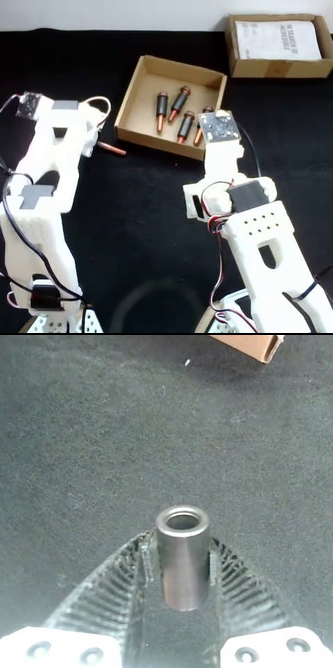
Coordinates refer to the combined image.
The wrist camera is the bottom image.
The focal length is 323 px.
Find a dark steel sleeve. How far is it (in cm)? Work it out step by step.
Position in the image: (183, 565)
Edges: (180, 506), (189, 610)
Size in pixels = √((189 - 180)² + (610 - 506)²) = 104 px
Real size ≈ 4.1 cm
Distance from the camera = focal length · real size / size in pixels = 323 · 4.1 / 104 = 12.7 cm
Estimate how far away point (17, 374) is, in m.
0.219
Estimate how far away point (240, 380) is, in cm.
19.8
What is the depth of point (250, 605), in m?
0.092
